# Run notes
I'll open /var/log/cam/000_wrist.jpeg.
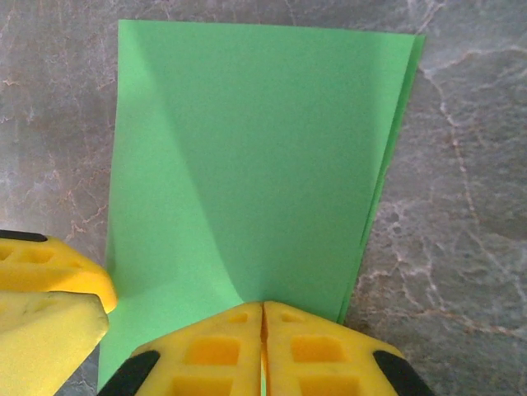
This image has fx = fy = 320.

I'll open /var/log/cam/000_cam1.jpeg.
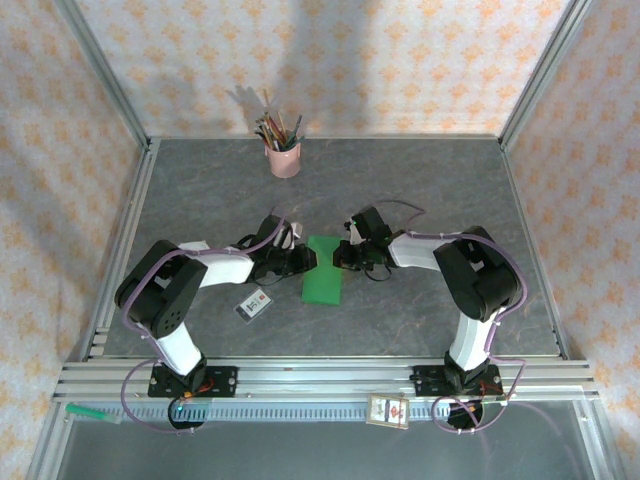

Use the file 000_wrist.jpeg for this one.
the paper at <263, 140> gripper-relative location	left by 0.0 in, then up by 1.9 in, then forward by 0.6 in
